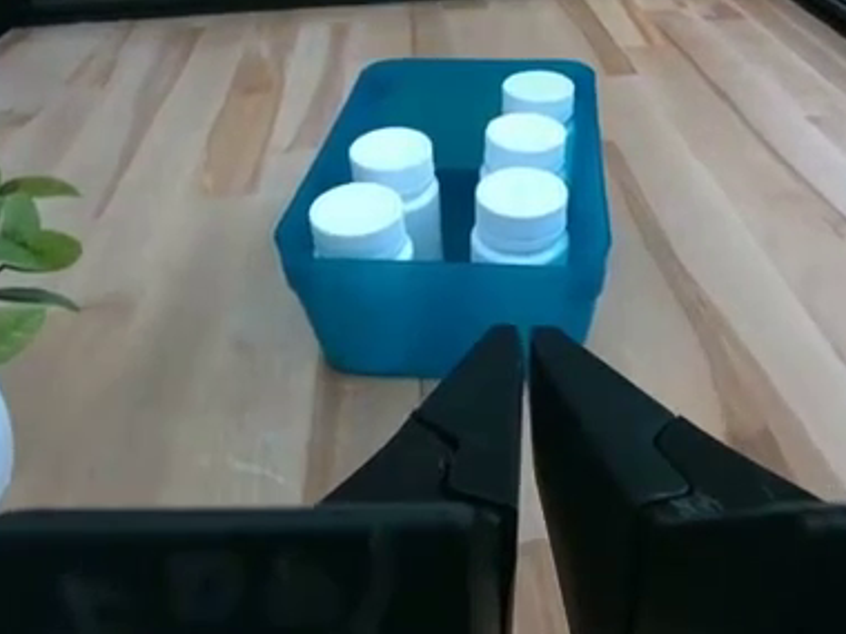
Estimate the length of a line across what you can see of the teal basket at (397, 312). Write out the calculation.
True span ≈ 12.9 cm
Edges: (281, 219), (608, 219)
Span in pixels = 608 − 281 = 327 px
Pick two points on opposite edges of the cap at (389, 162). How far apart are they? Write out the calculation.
True span ≈ 3.5 cm
Edges: (350, 162), (433, 162)
Span in pixels = 433 − 350 = 83 px
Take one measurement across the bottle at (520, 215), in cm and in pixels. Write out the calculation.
True span ≈ 3.5 cm
Edges: (475, 215), (566, 215)
Span in pixels = 566 − 475 = 91 px
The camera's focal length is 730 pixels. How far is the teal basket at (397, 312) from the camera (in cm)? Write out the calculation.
Distance from the camera = focal length × true span ÷ span in pixels = 730 × 12.9 ÷ 327 = 28.8 cm
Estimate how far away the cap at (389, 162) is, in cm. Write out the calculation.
Distance from the camera = focal length × true span ÷ span in pixels = 730 × 3.5 ÷ 83 = 30.8 cm
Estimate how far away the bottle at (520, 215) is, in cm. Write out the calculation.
Distance from the camera = focal length × true span ÷ span in pixels = 730 × 3.5 ÷ 91 = 28.1 cm
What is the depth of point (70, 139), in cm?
48.8
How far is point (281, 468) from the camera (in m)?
0.269
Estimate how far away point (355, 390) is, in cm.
29.9
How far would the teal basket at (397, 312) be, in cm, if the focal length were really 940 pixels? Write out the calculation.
Distance from the camera = focal length × true span ÷ span in pixels = 940 × 12.9 ÷ 327 = 37.1 cm
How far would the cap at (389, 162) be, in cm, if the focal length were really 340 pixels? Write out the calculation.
Distance from the camera = focal length × true span ÷ span in pixels = 340 × 3.5 ÷ 83 = 14.3 cm
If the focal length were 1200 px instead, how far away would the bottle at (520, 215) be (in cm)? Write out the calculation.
Distance from the camera = focal length × true span ÷ span in pixels = 1200 × 3.5 ÷ 91 = 46.2 cm
